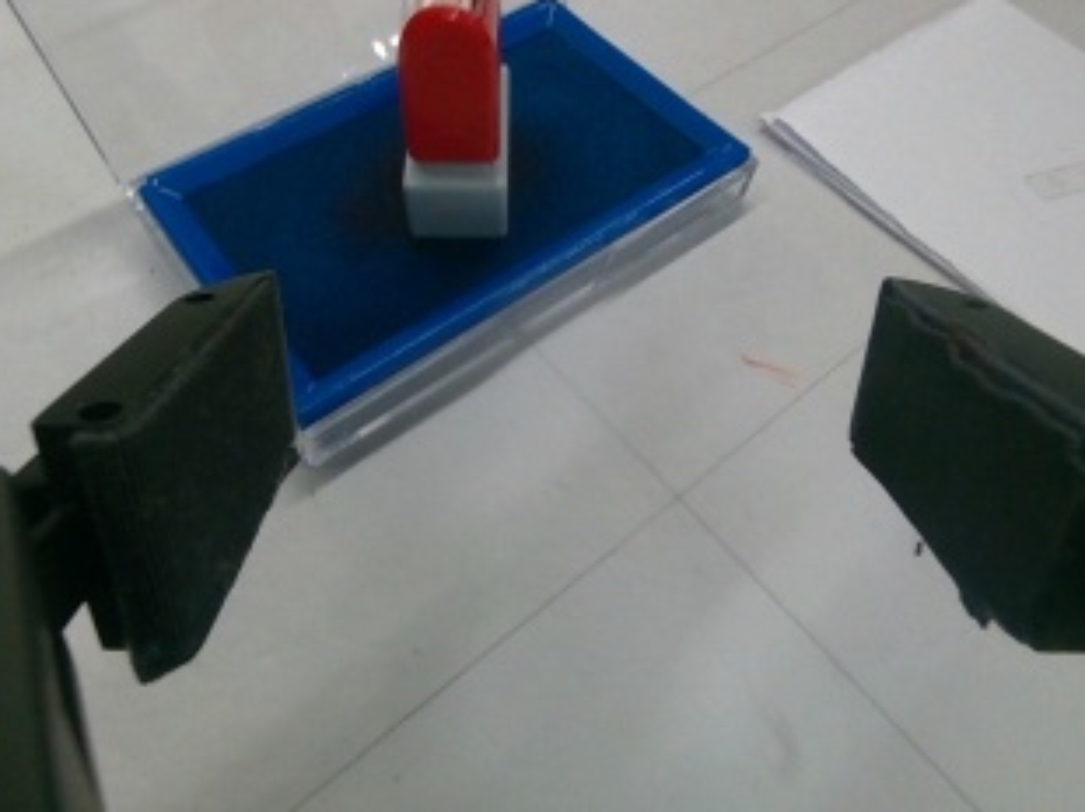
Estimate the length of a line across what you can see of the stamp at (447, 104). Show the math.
Real span ≈ 2.2 cm
Edges: (400, 104), (509, 104)
Apparent span = 509 − 400 = 109 px
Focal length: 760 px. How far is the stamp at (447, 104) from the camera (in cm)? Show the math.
Depth = focal length × real span ÷ apparent span = 760 × 2.2 ÷ 109 = 15.3 cm
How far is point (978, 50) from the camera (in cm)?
24.0
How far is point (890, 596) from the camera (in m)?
0.154
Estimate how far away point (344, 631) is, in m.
0.147
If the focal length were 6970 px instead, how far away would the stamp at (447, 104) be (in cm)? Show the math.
Depth = focal length × real span ÷ apparent span = 6970 × 2.2 ÷ 109 = 140.7 cm
